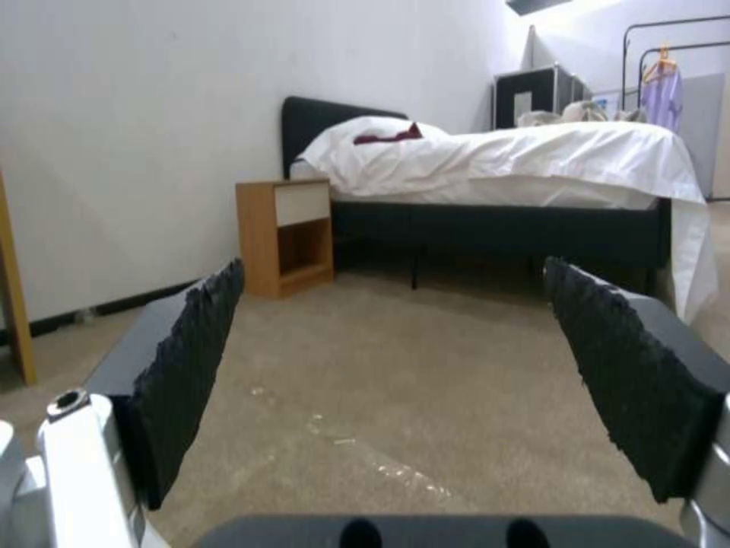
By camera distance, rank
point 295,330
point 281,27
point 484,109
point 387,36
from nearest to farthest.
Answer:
point 295,330
point 281,27
point 387,36
point 484,109

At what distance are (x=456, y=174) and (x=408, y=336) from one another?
2.052ft

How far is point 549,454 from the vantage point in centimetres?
78.6

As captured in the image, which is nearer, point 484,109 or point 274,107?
point 274,107

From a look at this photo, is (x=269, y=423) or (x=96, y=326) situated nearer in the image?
(x=269, y=423)

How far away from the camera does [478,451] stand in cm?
80.5

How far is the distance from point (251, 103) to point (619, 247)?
1.972 metres

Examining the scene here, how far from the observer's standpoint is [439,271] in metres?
2.165

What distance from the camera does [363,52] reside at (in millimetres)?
2973

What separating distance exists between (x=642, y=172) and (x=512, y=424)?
83.0 centimetres

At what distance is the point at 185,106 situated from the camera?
194.6cm

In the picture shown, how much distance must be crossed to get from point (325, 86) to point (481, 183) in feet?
5.053

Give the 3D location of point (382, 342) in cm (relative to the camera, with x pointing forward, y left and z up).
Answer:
(133.9, -6.5, -18.3)

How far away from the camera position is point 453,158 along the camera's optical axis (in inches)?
65.17

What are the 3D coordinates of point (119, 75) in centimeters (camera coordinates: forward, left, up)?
(171.3, 113.5, 69.1)

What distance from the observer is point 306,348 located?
1.315 meters

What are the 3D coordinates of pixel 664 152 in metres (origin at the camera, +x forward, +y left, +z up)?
(1.176, -0.955, 0.291)

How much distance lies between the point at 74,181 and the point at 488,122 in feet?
15.057

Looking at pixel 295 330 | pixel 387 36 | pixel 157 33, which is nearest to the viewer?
pixel 295 330

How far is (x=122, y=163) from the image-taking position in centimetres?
174.2

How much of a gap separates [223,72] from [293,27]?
0.586 meters

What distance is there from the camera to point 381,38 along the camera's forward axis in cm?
311.8

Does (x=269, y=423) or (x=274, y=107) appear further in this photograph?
(x=274, y=107)
